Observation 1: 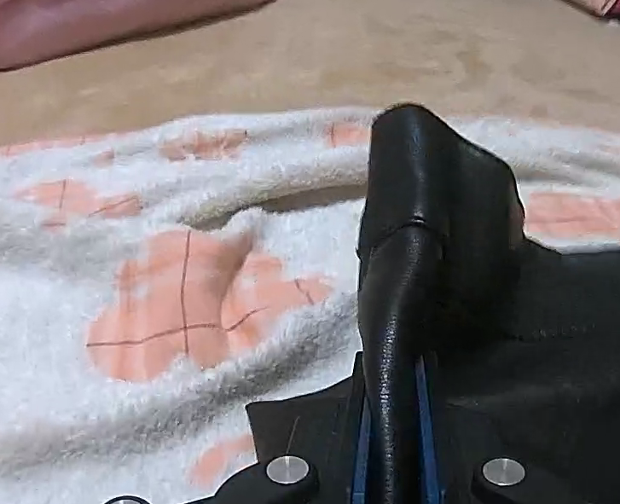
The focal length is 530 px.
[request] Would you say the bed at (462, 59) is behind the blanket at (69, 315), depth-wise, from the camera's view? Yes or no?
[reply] Yes
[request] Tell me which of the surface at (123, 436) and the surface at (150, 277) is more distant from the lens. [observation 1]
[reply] The surface at (150, 277)
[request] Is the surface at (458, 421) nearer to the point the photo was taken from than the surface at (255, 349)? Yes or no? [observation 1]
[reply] Yes
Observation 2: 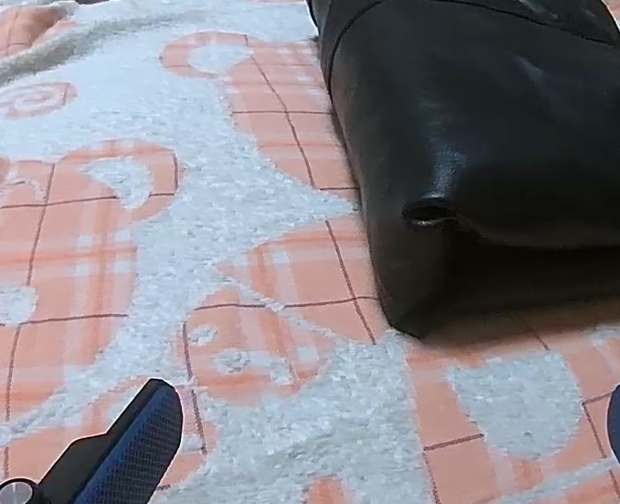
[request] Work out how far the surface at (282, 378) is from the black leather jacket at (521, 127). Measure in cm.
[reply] About 13.8 centimetres
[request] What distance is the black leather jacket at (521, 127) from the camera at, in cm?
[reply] About 19.4 centimetres
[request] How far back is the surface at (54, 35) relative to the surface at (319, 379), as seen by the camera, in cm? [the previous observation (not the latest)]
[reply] About 40.1 centimetres
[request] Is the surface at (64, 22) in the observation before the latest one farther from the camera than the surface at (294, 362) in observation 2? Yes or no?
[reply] Yes
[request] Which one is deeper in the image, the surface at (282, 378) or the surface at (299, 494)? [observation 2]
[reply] The surface at (282, 378)
